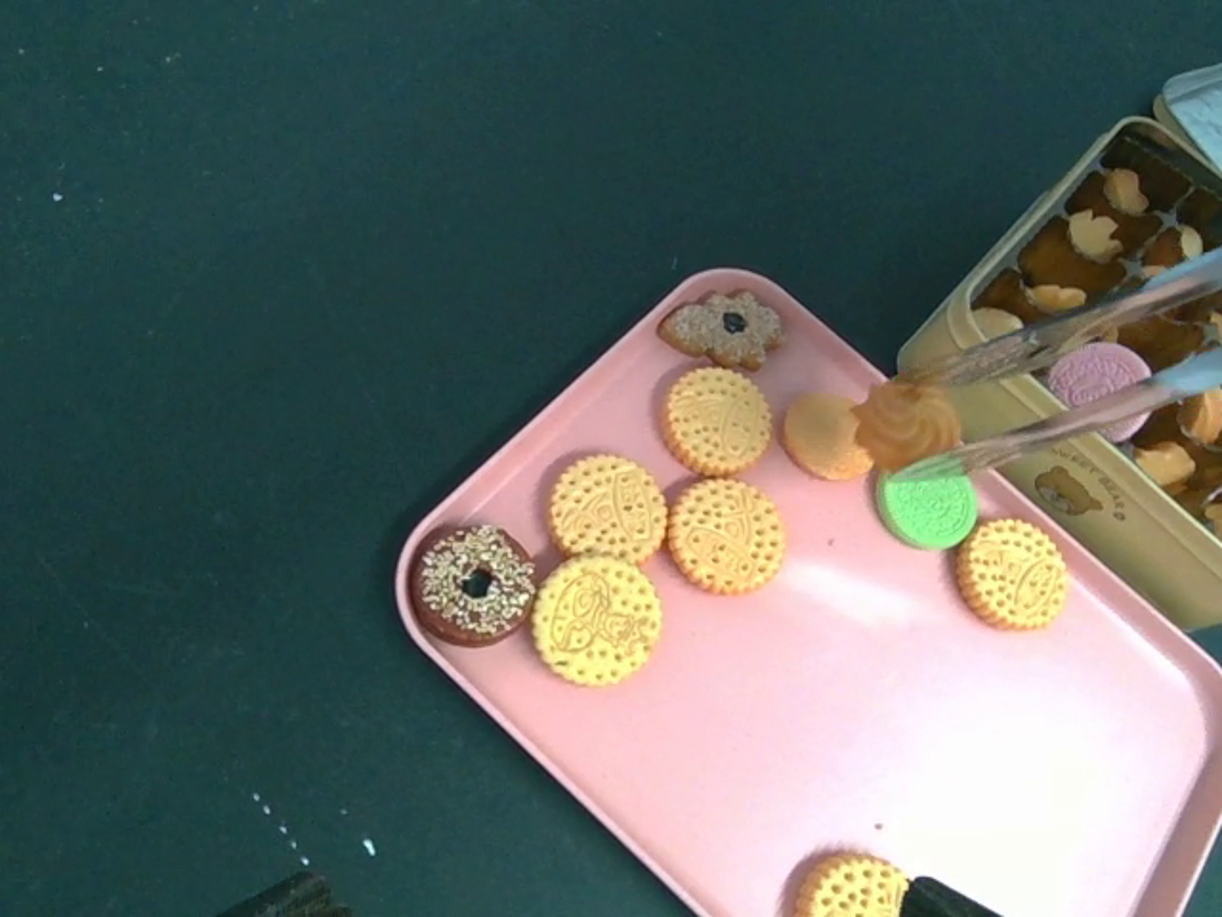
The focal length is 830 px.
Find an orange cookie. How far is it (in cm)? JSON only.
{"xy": [718, 411], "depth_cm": 34.6}
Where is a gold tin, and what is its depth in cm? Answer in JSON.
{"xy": [1077, 478], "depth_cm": 34.5}
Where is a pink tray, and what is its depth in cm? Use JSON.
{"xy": [837, 717], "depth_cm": 31.9}
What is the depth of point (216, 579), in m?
0.298
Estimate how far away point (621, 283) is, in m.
0.375
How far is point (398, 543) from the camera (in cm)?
31.5
